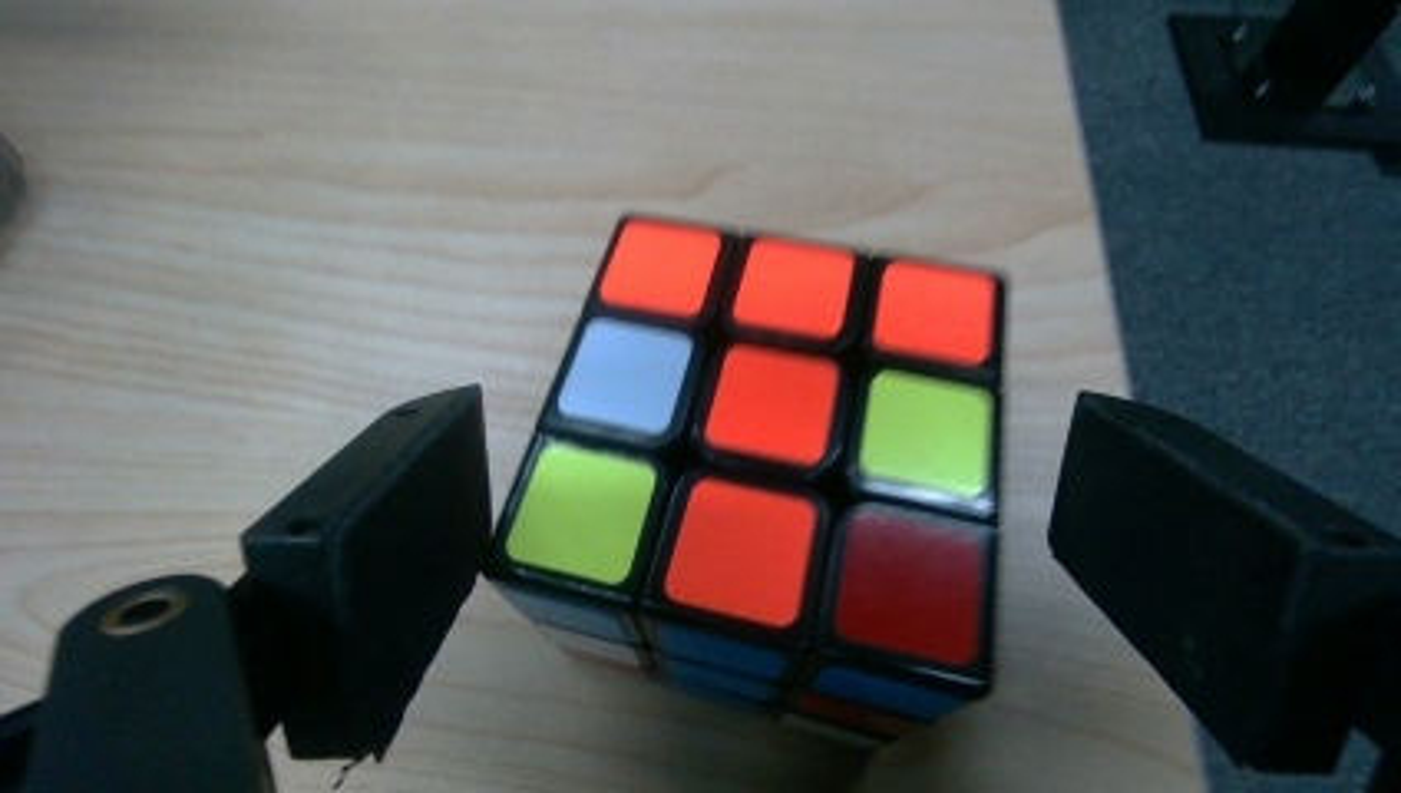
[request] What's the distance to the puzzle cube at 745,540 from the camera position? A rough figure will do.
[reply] About 9 cm from the camera.
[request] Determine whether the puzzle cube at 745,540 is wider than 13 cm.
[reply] No.
